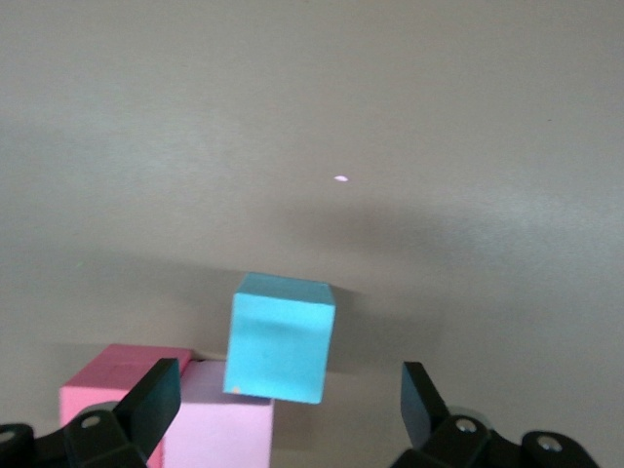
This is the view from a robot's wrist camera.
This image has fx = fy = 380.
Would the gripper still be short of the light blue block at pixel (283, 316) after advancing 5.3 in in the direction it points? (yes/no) no
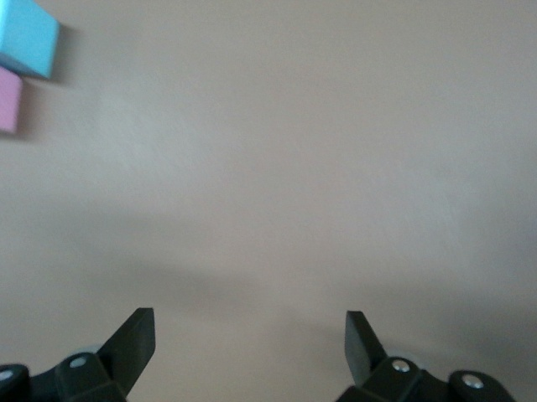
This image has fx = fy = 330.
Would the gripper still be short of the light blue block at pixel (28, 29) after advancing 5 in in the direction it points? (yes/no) yes
